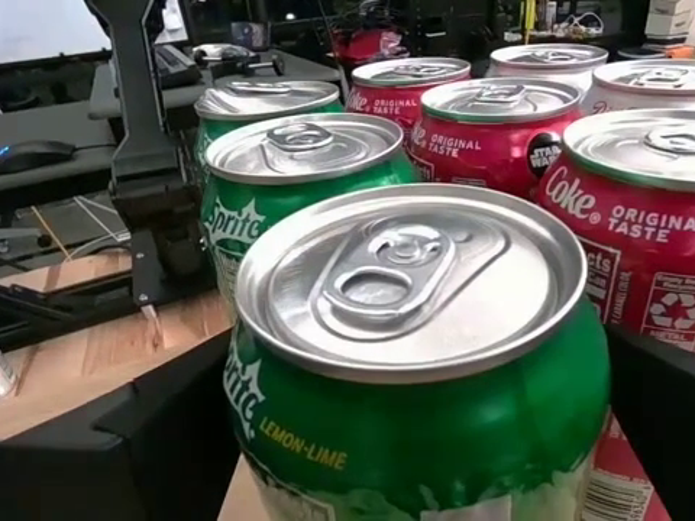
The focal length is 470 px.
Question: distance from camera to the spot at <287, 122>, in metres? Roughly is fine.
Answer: ~0.15 metres.

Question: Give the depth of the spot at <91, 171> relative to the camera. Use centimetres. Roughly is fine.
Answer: ~84 centimetres.

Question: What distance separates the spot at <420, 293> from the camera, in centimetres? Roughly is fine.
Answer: ~7 centimetres.

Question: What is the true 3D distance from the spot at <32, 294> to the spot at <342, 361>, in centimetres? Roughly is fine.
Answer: ~57 centimetres.

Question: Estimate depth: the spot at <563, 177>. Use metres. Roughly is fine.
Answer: ~0.10 metres.

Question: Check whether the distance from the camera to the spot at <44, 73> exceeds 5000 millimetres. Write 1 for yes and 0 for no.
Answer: 0

